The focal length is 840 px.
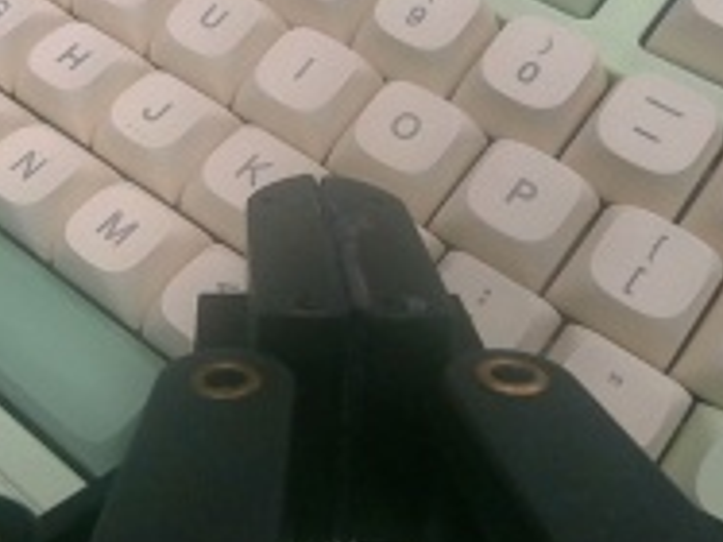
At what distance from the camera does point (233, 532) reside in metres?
0.056

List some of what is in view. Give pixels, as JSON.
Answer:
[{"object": "keys", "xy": [260, 172]}]

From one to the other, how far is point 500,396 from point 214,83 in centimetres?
8.1

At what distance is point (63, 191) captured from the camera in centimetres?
12.0

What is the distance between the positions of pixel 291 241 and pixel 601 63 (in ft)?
0.214

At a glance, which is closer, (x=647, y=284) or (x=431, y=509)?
(x=431, y=509)

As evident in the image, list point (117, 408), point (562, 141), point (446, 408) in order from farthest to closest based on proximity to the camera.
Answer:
point (562, 141), point (117, 408), point (446, 408)

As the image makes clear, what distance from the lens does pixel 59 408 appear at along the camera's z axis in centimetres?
10.8

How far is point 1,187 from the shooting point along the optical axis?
0.119 m

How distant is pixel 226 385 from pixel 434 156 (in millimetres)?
61

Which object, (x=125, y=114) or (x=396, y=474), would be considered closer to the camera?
(x=396, y=474)

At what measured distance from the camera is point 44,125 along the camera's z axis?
0.422 feet

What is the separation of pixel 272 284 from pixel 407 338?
1.4 centimetres

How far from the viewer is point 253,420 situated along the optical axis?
6.7 centimetres

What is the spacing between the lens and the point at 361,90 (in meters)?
0.129

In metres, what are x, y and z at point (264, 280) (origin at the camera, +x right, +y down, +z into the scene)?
(-0.010, 0.001, 0.082)

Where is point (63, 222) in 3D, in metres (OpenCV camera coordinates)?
(-0.043, -0.007, 0.118)

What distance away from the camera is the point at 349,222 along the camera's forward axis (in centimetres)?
9.0
